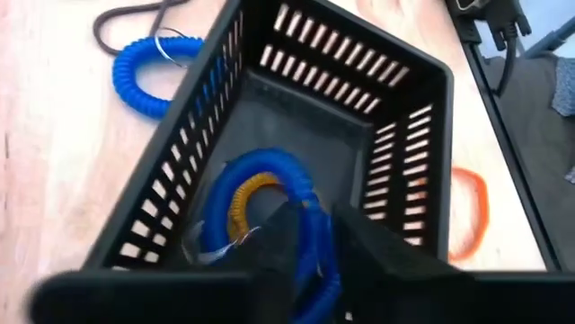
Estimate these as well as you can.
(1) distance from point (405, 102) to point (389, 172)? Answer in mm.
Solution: Straight line: 42mm.
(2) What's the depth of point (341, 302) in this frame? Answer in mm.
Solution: Approximately 127mm.
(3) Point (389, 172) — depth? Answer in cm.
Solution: Roughly 15.2cm.
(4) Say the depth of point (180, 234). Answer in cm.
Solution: Its depth is about 12.9cm.
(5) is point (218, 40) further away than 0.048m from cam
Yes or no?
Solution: yes
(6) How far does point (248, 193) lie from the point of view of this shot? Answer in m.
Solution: Roughly 0.140m from the viewpoint.
